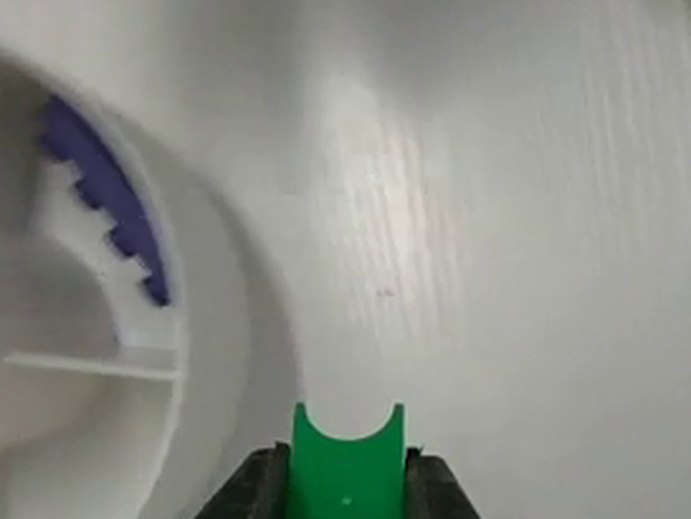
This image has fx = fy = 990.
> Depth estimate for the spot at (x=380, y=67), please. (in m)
0.316 m
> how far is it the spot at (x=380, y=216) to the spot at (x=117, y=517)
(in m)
0.124 m
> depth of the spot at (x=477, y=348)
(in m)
0.306 m
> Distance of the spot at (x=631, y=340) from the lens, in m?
0.299 m
